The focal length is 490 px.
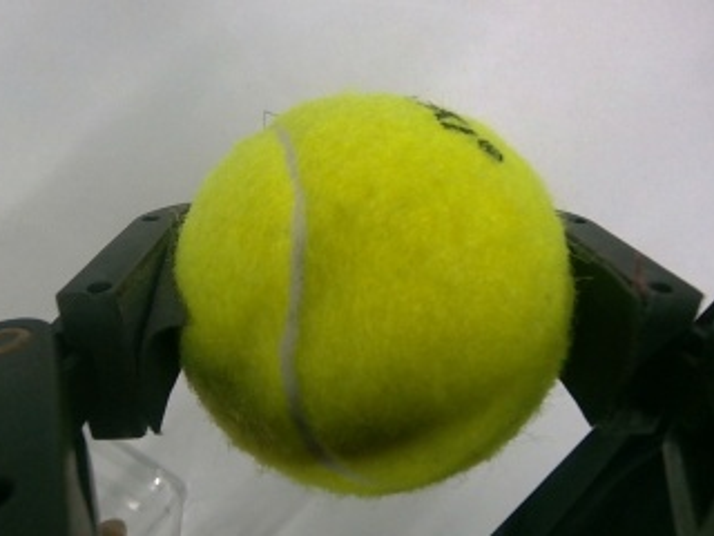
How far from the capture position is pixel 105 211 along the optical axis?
15.5cm

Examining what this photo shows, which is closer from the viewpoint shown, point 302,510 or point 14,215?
point 14,215

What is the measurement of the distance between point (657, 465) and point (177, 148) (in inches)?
9.92

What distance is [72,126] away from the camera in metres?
0.15

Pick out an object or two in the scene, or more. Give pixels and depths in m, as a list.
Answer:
- ball (375, 293): 0.055 m

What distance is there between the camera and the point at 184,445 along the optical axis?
0.582ft

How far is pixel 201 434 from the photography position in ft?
0.59

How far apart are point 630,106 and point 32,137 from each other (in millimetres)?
217

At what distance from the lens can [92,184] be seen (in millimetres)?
152

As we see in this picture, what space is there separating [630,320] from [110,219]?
150mm

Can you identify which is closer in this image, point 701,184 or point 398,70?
point 398,70

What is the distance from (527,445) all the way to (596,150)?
0.421ft

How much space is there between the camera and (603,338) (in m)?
0.07

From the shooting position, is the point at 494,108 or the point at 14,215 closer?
the point at 14,215

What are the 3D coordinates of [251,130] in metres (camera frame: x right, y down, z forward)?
(-0.036, -0.046, 0.162)

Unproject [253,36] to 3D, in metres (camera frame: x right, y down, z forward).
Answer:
(-0.034, -0.075, 0.156)

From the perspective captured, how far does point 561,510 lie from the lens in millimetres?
228

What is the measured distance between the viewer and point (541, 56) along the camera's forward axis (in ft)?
0.60
